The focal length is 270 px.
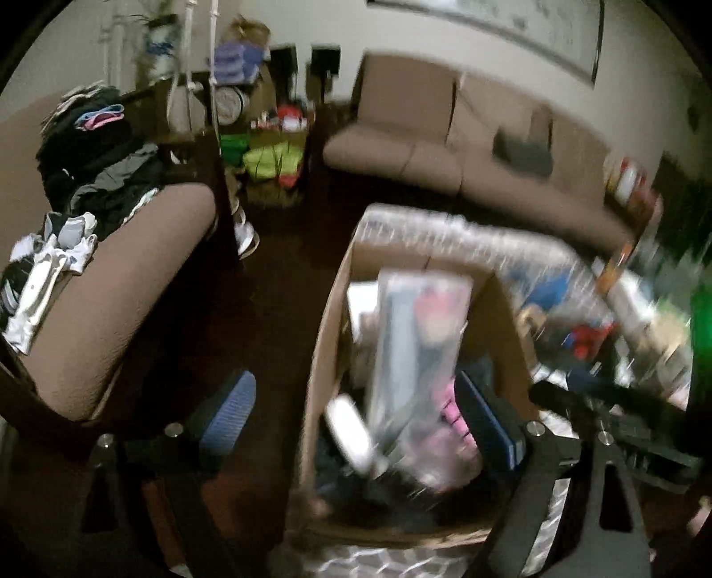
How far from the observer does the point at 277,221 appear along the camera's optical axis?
4.344ft

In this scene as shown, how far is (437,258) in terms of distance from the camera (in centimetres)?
31.2

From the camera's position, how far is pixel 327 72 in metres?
1.250

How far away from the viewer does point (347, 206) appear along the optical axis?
4.106ft

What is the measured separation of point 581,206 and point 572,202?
0.079 meters

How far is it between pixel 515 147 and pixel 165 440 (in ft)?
5.364

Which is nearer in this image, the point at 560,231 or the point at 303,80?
the point at 560,231

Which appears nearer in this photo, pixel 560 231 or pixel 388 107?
pixel 560 231

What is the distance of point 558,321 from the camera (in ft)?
1.240

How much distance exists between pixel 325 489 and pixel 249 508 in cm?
57.8

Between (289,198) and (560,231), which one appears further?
(289,198)

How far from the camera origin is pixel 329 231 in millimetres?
1309

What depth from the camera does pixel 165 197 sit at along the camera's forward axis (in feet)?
1.924

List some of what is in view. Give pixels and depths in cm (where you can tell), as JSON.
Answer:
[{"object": "cardboard box", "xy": [325, 356]}, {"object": "brown armchair", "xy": [134, 276], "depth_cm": 43.4}, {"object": "tall clear plastic container", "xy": [418, 338]}, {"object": "sofa", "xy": [445, 156], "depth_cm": 111.5}, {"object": "pink toe separator", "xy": [450, 414], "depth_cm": 25.2}]

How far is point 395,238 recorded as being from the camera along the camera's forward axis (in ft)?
1.888

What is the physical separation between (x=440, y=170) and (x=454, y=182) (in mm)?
78

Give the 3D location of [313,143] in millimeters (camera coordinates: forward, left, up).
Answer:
(1083, 185, 692)

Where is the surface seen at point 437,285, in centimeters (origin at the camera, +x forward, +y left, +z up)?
(21.5, -6.6, 1.0)
